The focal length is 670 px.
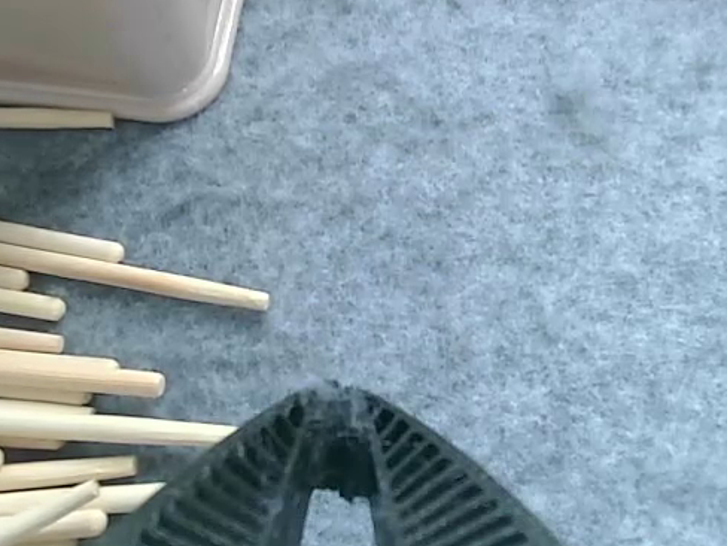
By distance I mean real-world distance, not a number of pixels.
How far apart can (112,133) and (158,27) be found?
0.04 m

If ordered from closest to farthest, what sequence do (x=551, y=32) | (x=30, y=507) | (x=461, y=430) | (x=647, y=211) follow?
(x=30, y=507), (x=461, y=430), (x=647, y=211), (x=551, y=32)

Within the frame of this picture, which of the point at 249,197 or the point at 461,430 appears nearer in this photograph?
the point at 461,430

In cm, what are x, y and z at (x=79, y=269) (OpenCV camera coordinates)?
(-7.0, -0.1, 16.8)

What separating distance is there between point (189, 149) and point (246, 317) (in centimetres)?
5.1

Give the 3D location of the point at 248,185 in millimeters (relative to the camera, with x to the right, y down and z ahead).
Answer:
(-31, -23, 182)

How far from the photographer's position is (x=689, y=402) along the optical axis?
0.530 ft

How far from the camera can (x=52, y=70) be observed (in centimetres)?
17.7

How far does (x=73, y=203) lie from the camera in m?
0.18

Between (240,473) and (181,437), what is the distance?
5.7 centimetres

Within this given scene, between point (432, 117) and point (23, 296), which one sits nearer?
point (23, 296)

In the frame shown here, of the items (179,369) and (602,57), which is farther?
(602,57)

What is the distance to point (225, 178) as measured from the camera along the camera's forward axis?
0.18m

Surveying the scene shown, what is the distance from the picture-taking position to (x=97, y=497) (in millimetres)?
146

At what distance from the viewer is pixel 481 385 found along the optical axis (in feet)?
0.53

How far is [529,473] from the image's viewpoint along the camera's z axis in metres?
0.15

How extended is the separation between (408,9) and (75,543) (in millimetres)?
168

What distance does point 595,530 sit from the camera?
0.496ft

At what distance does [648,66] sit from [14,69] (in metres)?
0.18

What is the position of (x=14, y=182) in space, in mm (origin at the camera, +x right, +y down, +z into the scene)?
(-92, -24, 182)

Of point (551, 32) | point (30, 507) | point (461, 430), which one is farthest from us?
point (551, 32)

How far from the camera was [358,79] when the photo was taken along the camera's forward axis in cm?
19.5

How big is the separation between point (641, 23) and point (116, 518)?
198 mm
